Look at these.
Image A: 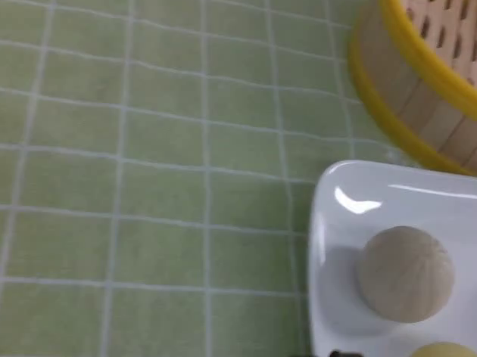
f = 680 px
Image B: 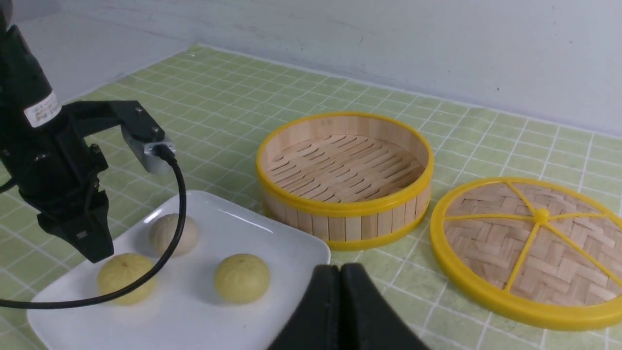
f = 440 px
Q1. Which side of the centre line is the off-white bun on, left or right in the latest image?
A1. left

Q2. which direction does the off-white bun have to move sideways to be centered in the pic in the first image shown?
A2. left

